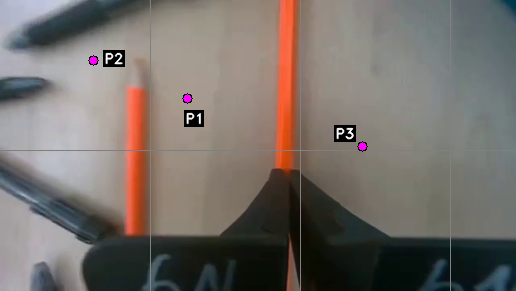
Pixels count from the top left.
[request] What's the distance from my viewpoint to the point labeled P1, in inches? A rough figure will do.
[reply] about 4 inches
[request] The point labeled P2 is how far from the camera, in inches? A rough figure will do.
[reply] about 4 inches
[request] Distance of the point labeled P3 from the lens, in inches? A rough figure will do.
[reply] about 4 inches
